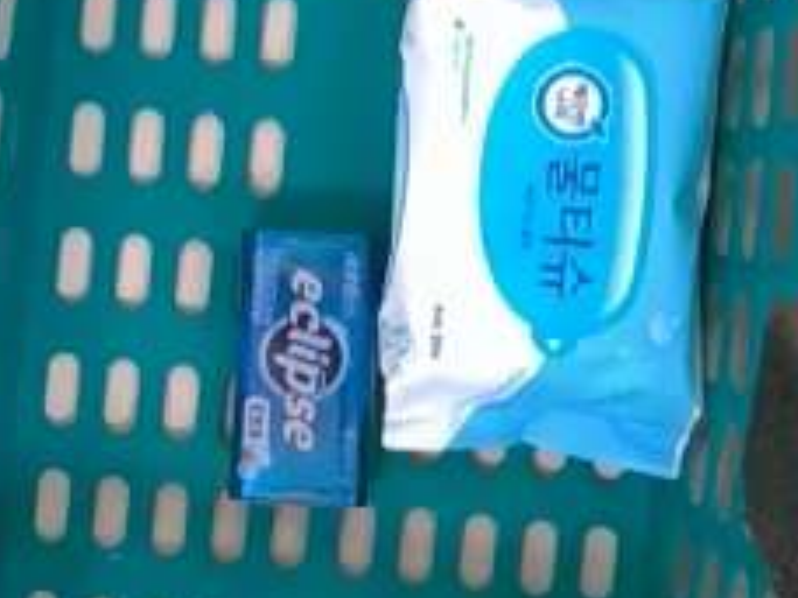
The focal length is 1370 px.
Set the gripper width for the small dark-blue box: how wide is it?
about 3.7 cm

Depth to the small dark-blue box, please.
about 38.1 cm

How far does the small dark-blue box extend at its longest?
about 7.5 cm

